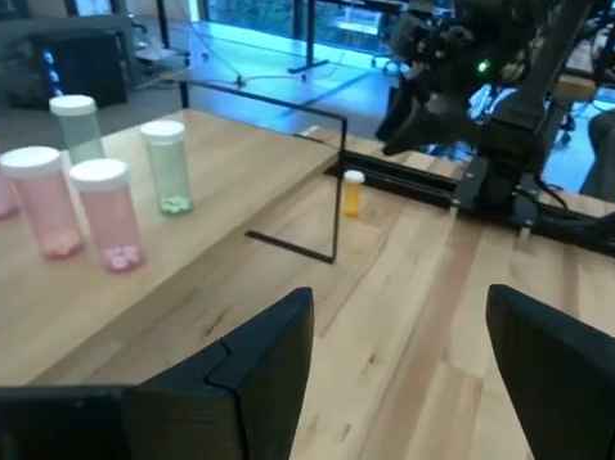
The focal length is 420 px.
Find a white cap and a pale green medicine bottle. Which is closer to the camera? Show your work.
White cap: at (98, 175), depth ≈ 21.2 cm
Pale green medicine bottle: at (165, 132), depth ≈ 26.8 cm
Depths: 21.2 < 26.8
Answer: white cap
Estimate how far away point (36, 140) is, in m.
2.500
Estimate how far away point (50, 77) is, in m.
2.729
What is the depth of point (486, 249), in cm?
56.6
